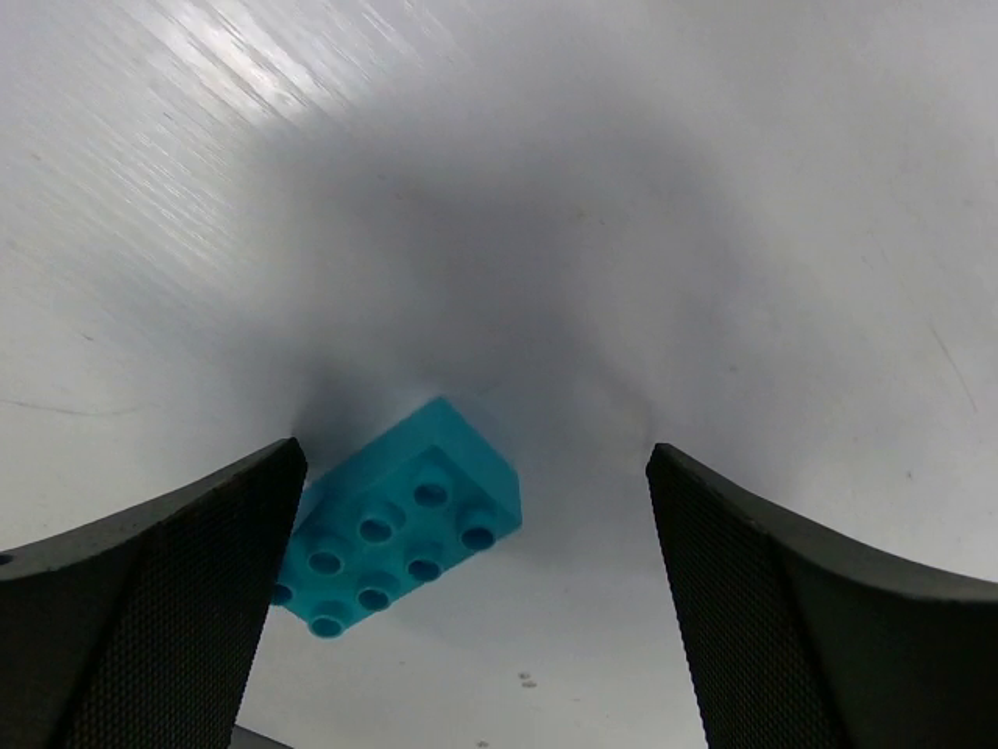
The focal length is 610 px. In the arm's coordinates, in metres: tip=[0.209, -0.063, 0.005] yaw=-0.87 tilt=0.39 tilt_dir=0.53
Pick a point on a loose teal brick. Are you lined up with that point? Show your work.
Loose teal brick: pixel (398, 523)
Spot straight below the gripper: (472, 450)
Offset right in the image ≈ -0.016 m
Offset up in the image ≈ -0.001 m
Image right, in the arm's axes = (cos(yaw), sin(yaw)) = (cos(-0.87), sin(-0.87)) = (0.645, -0.764)
Image up, in the arm's axes = (-sin(yaw), cos(yaw)) = (0.764, 0.645)
Move = offset right × image right + offset up × image up = -0.016 × (0.645, -0.764) + (-0.001) × (0.764, 0.645) = (-0.011, 0.012) m
New position = tip + move = (0.209, -0.063) + (-0.011, 0.012) = (0.198, -0.051) m
Distance to move = √((-0.011)² + 0.012²) = 0.016 m
Lined up (within 0.02 m)? 0.016 < 0.02, so yes
